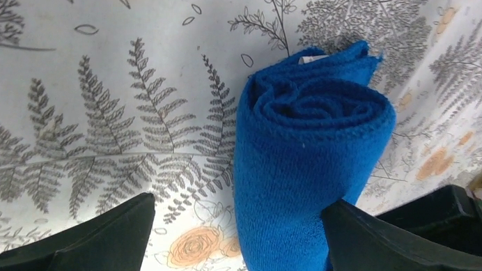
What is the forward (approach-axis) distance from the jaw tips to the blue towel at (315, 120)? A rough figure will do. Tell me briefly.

Close to 9 millimeters.

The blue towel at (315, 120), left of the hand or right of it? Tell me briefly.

It's right for the blue towel at (315, 120).

